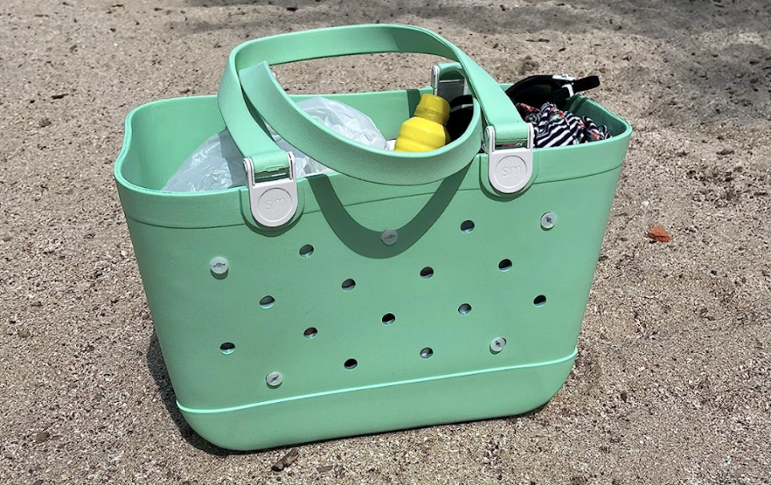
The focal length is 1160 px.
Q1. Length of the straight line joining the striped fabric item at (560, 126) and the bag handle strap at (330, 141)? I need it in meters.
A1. distance from the striped fabric item at (560, 126) to the bag handle strap at (330, 141) is roughly 0.266 meters

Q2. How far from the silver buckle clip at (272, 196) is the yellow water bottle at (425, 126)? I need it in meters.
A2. Going straight from the yellow water bottle at (425, 126) to the silver buckle clip at (272, 196) covers 0.190 meters.

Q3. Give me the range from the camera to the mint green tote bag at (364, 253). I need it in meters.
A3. Relative to the camera, the mint green tote bag at (364, 253) sits at a depth of 1.066 meters.

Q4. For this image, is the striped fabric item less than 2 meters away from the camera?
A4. Yes

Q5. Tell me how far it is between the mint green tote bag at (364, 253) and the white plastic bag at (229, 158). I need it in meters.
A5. The vector from the mint green tote bag at (364, 253) to the white plastic bag at (229, 158) has a length of 0.192 meters.

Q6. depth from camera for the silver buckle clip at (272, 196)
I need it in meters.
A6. The camera sees the silver buckle clip at (272, 196) at a depth of 1.000 meters.

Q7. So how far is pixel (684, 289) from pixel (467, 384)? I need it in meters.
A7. The estimated distance from pixel (467, 384) to pixel (684, 289) is 0.396 meters.

